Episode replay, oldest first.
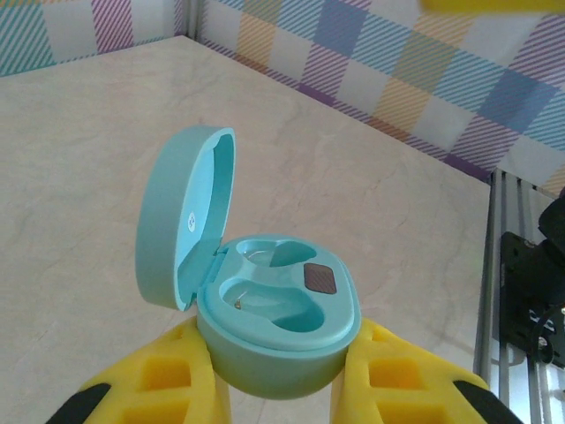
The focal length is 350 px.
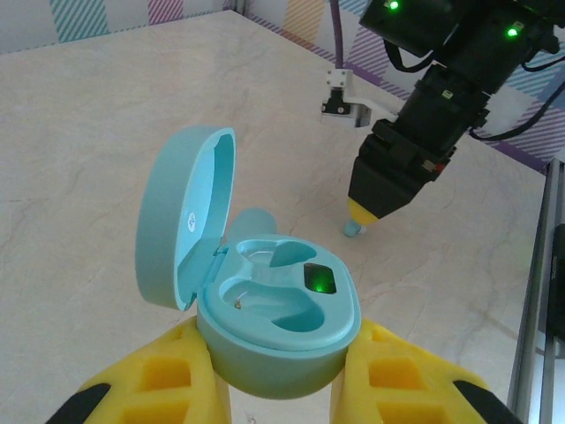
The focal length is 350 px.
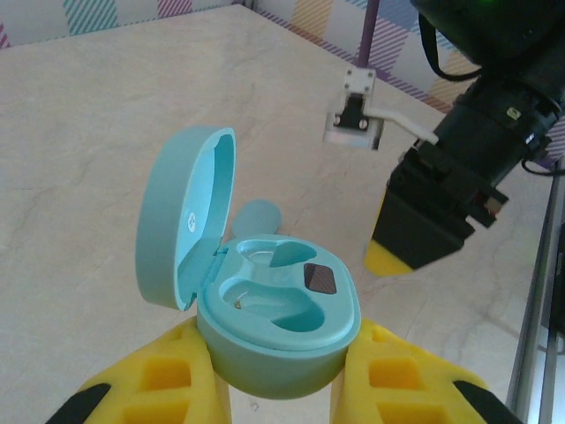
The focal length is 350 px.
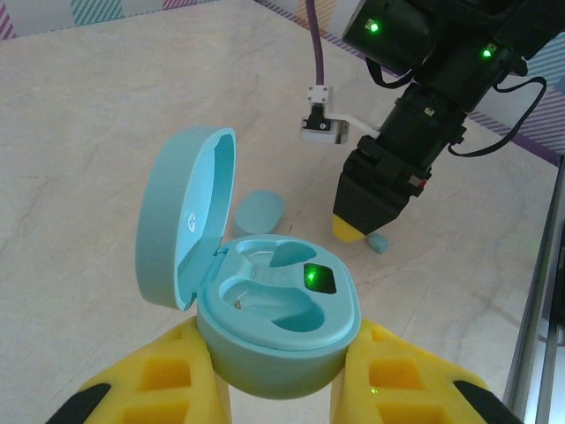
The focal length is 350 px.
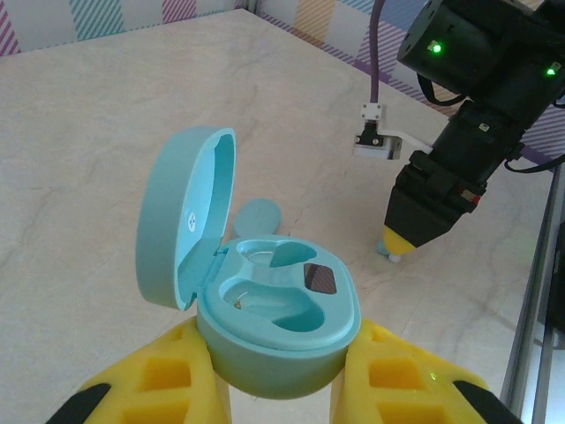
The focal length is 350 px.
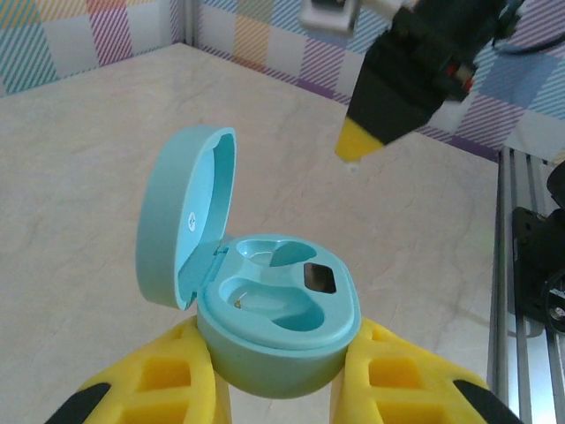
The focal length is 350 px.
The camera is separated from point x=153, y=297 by 9.2 cm.
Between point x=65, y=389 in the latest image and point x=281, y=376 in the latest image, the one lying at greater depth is point x=65, y=389 in the latest image.
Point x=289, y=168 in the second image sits 43.8 cm from the camera.
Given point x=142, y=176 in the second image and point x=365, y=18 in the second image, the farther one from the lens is point x=142, y=176 in the second image.
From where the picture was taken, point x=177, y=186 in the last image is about 8.3 cm away.
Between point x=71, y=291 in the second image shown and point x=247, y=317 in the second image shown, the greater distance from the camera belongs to point x=71, y=291 in the second image shown.
